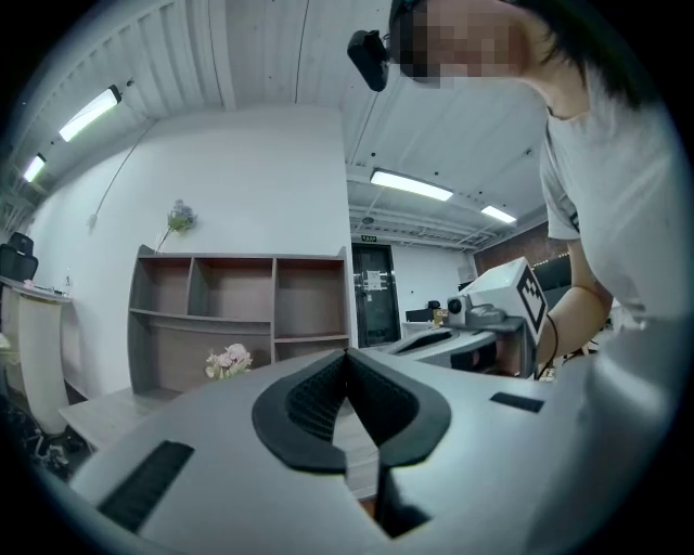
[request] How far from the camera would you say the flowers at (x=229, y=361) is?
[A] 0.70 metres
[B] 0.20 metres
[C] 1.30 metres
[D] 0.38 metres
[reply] D
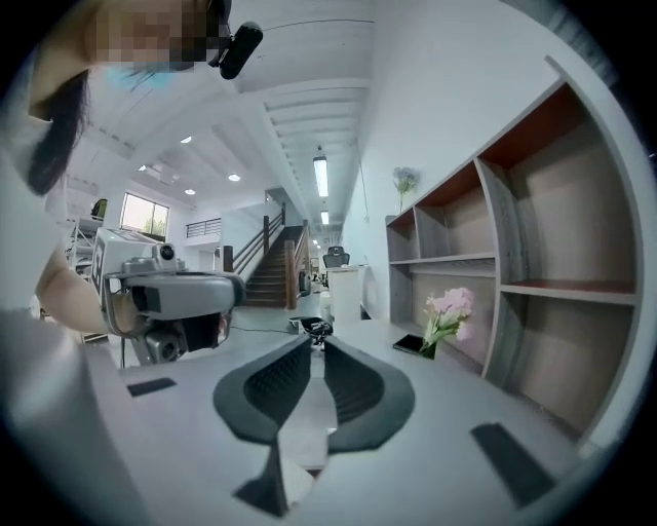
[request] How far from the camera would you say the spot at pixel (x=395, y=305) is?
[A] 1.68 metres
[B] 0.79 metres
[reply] B
